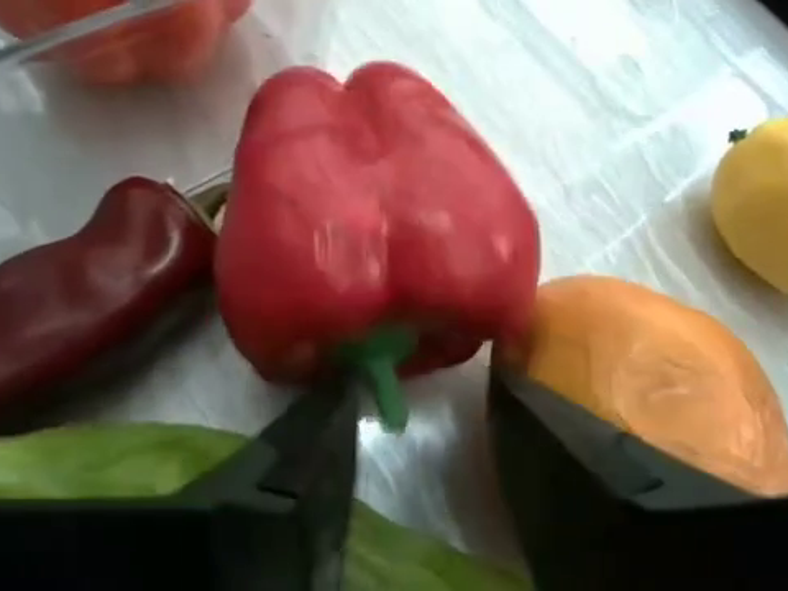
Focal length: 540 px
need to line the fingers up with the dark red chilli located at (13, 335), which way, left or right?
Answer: left
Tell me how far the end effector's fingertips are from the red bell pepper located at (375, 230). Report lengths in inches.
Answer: ~1.3 inches
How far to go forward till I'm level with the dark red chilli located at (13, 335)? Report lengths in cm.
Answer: ~0.7 centimetres
